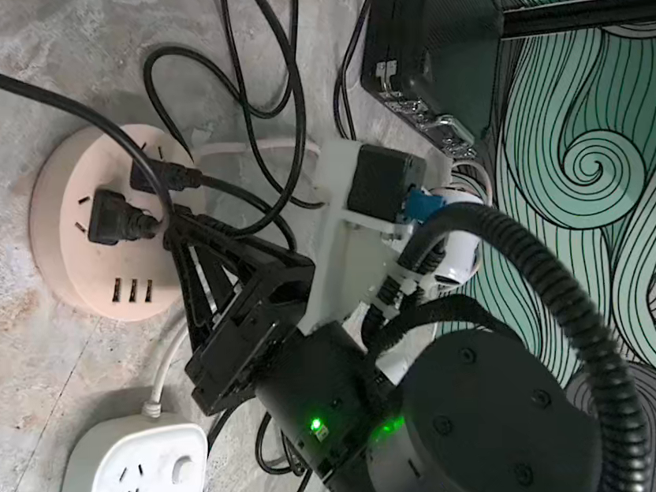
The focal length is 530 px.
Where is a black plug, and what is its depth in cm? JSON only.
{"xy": [121, 223], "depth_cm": 29.8}
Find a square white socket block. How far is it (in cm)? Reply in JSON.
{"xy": [136, 466], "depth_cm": 32.1}
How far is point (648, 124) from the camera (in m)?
0.741
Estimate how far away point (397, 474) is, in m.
0.185
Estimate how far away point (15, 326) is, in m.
0.285
